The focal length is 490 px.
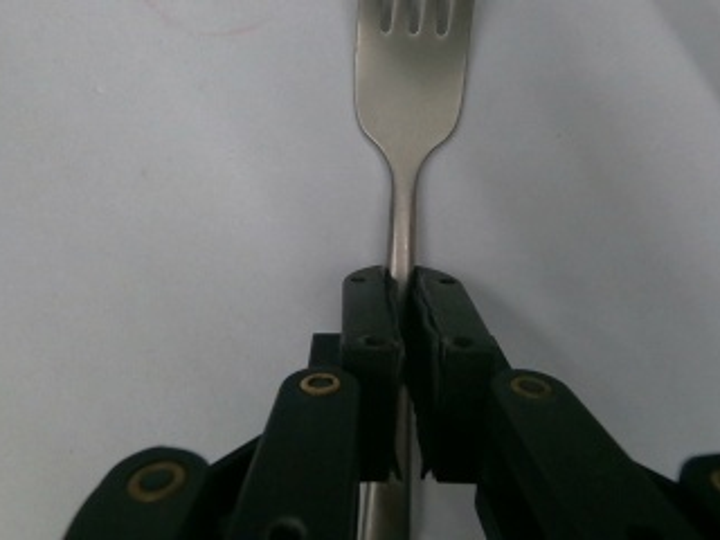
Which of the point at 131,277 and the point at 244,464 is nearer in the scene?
the point at 244,464

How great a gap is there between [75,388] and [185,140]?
61mm

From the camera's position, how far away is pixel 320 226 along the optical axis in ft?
0.349

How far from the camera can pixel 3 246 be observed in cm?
10.6

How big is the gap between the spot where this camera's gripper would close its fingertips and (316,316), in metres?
0.016

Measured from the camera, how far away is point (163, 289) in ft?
0.351

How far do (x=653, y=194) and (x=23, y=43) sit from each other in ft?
0.458

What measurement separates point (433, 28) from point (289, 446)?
7.4 centimetres

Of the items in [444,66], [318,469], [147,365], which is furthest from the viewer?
[147,365]

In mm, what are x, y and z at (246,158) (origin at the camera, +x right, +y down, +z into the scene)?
(-25, -24, 105)

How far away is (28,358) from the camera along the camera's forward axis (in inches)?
4.25

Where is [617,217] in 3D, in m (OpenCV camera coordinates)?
(0.056, -0.011, 0.107)

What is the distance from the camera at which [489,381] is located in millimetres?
71

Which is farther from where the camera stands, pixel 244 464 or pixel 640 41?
pixel 640 41

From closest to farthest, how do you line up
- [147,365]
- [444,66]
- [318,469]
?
[318,469]
[444,66]
[147,365]

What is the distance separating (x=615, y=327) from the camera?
109 mm

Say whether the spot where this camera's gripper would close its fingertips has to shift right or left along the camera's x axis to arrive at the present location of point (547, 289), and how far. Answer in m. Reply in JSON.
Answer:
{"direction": "right", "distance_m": 0.035}

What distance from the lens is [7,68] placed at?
0.103m

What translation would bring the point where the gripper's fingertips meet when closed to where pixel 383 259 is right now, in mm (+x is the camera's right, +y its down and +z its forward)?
(-1, -11, -14)

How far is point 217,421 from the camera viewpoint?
0.360 feet

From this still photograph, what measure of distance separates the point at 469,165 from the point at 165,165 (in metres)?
0.066

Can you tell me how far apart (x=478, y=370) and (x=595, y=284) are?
52mm

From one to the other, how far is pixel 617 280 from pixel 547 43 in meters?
0.053

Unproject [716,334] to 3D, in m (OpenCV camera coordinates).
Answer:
(0.079, 0.014, 0.109)

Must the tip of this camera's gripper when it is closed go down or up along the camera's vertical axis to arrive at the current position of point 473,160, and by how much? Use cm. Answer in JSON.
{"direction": "up", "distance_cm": 3.2}

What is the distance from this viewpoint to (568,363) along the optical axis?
10.9cm

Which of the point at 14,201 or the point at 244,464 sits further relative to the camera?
the point at 14,201
